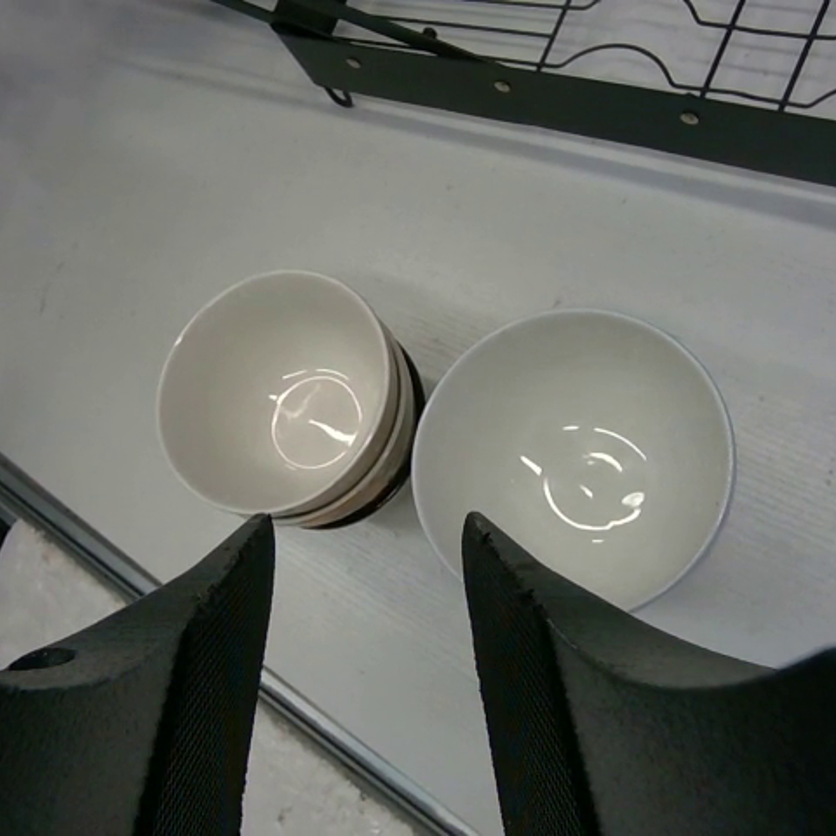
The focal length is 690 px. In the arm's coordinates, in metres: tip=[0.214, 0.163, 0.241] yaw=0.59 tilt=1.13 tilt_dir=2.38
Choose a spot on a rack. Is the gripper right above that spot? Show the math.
Rack: at (802, 91)
Going straight down, the gripper lands at: (553, 545)
Offset right in the picture ≈ 0.136 m
Offset up in the picture ≈ 0.222 m
Picture right, in the arm's axes = (cos(yaw), sin(yaw)) = (cos(0.59), sin(0.59)) = (0.831, 0.556)
Picture up, in the arm's axes = (-sin(yaw), cos(yaw)) = (-0.556, 0.831)
Move = offset right × picture right + offset up × picture up = 0.136 × (0.831, 0.556) + 0.222 × (-0.556, 0.831) = (-0.010, 0.260) m
New position = tip + move = (0.214, 0.163) + (-0.010, 0.260) = (0.204, 0.423) m
Length of the move = √((-0.010)² + 0.260²) = 0.260 m
Lined up (within 0.02 m)? 0.260 ≥ 0.02, so no
